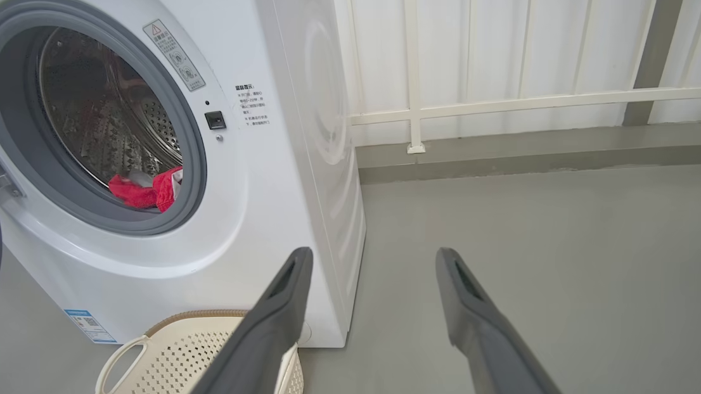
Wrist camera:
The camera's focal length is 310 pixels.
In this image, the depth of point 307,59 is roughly 489 mm.
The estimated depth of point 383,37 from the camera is 1282 mm.
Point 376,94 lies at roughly 1378 mm from the camera.
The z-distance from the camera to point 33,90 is 513 mm.
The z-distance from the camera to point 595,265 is 711 mm.
